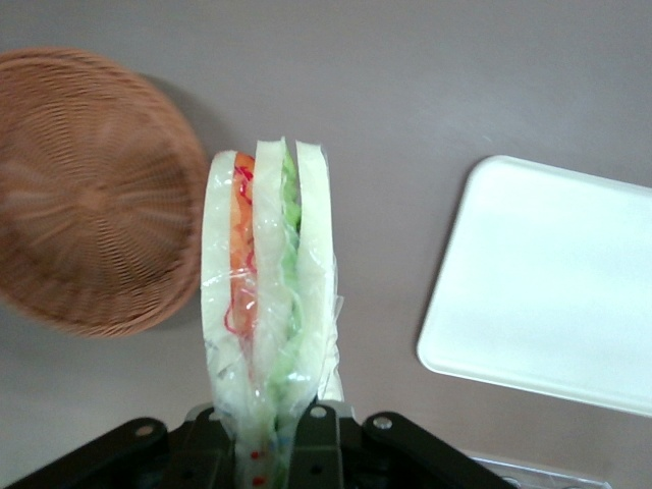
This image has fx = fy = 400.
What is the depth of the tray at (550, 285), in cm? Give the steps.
Physical size ≈ 27.0 cm
Edge pixels: (531, 391), (577, 172)
Size in the image = √((577 - 531)² + (391 - 172)²) = 224 px
Depth = focal length × physical size / size in the image = 400 × 27.0 / 224 = 48.2 cm
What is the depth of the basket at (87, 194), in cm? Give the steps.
Physical size ≈ 28.5 cm
Edge pixels: (104, 58), (104, 335)
Size in the image = 335 - 58 = 277 px
Depth = focal length × physical size / size in the image = 400 × 28.5 / 277 = 41.2 cm
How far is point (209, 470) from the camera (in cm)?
8.6
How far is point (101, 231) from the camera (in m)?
0.451
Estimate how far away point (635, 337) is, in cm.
47.1
